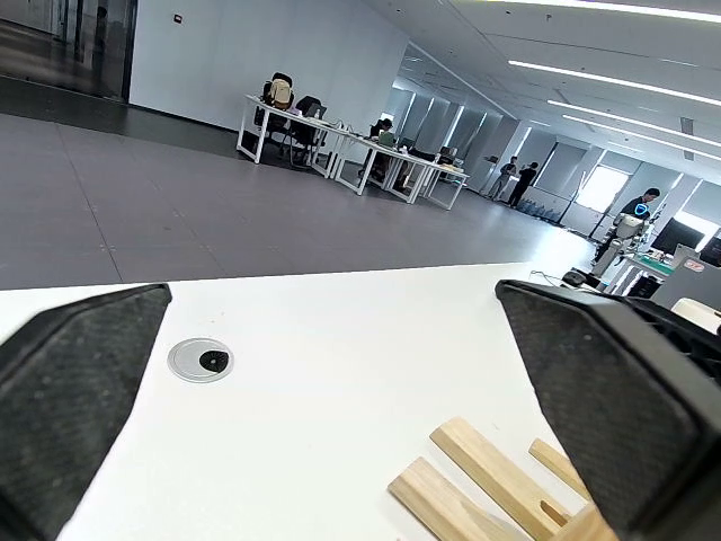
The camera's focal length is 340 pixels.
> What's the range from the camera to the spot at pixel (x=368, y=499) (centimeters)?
approximately 27.8 centimeters
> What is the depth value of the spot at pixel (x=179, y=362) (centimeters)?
approximately 33.1 centimeters
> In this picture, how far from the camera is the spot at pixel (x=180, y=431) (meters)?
approximately 0.272 meters
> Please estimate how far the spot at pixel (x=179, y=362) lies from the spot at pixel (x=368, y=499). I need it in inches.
approximately 8.4 inches
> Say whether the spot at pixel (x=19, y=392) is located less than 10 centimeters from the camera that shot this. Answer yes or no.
yes
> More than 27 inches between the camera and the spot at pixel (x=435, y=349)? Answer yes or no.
no
